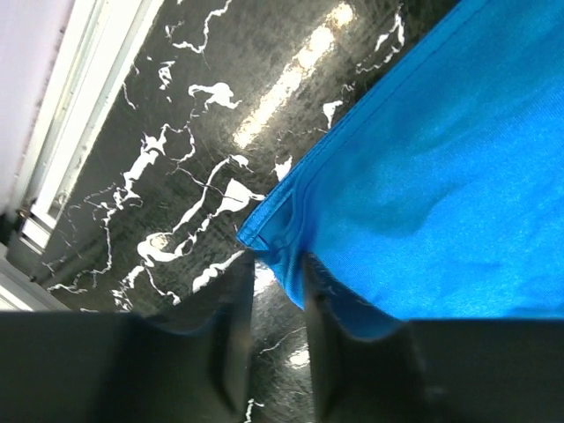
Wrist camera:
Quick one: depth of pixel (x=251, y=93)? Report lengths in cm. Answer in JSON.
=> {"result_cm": 14.0}
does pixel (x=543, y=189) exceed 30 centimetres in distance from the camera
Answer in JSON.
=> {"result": false}
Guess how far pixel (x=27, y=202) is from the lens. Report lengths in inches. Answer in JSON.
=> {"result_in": 11.4}
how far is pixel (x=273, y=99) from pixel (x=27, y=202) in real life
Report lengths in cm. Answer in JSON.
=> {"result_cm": 26.5}
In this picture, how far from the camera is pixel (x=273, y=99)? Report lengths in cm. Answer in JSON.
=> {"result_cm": 13.9}
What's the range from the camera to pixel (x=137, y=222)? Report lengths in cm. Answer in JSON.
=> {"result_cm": 19.8}
